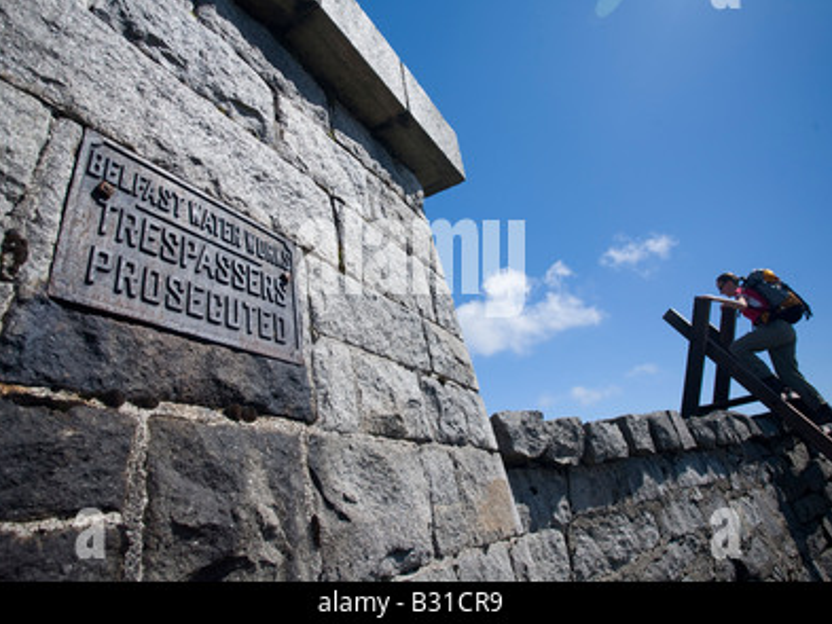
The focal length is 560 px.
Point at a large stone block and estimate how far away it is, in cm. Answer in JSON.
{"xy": [140, 364], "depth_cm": 131.5}
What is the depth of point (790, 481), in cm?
373.3
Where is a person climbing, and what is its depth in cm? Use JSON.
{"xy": [771, 343], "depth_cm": 386.2}
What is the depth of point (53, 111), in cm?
135.1
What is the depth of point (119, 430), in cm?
125.4
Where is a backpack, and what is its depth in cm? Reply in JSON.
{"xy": [778, 297], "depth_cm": 395.0}
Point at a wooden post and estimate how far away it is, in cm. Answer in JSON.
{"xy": [695, 356], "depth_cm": 384.5}
